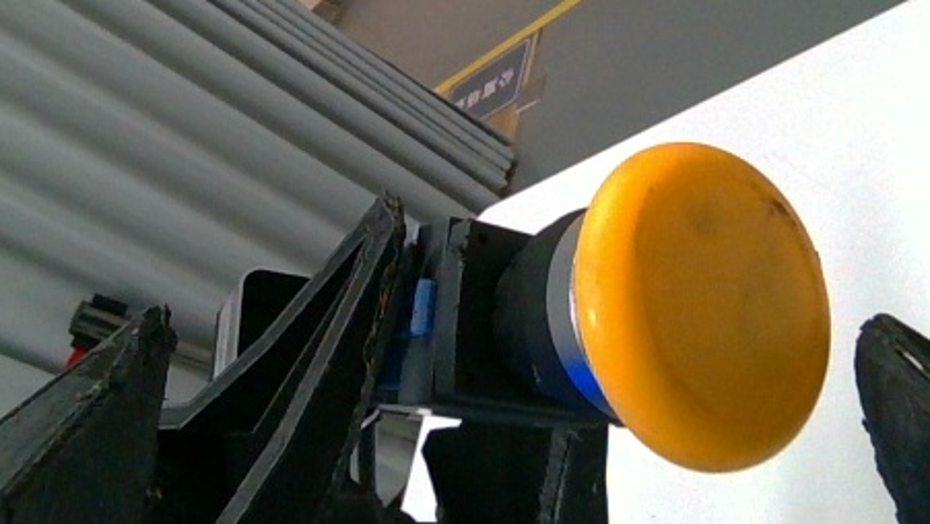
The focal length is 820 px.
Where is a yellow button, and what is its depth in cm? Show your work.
Pixel: (706, 308)
Endpoints: (629, 159), (775, 450)
Size in the image = √((775 − 629)² + (450 − 159)²) = 326 px
Real size ≈ 3.6 cm
Depth = focal length × real size / size in the image = 820 × 3.6 / 326 = 9.1 cm
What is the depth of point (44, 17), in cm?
164.7
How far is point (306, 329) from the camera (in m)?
0.148
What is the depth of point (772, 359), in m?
0.093
